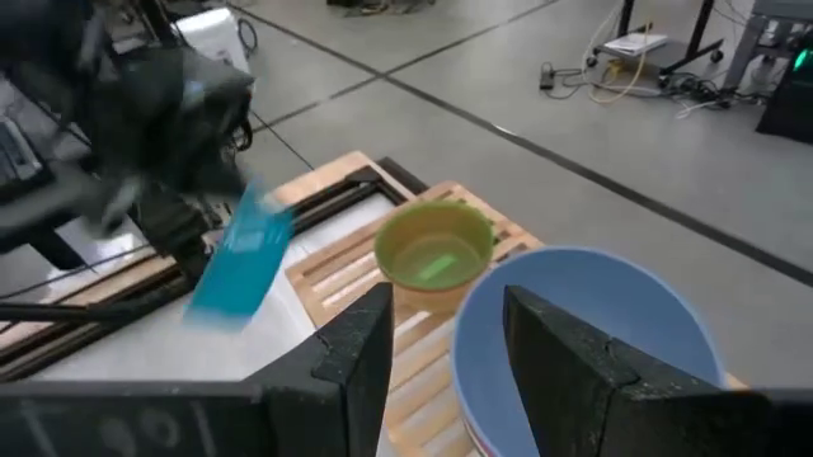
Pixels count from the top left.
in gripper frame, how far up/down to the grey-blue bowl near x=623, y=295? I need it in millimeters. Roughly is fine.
The up/down move of the end effector in its own frame that lines it up with the grey-blue bowl near x=623, y=295 is 83 mm down.
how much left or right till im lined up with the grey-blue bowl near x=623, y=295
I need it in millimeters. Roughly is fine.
The left/right displacement of the grey-blue bowl near x=623, y=295 relative to the tool tip is 131 mm to the right.
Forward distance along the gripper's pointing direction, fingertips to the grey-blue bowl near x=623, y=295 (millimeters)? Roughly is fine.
Projected onto the approach axis, the distance from the fingertips to the grey-blue bowl near x=623, y=295 comes to 149 mm.
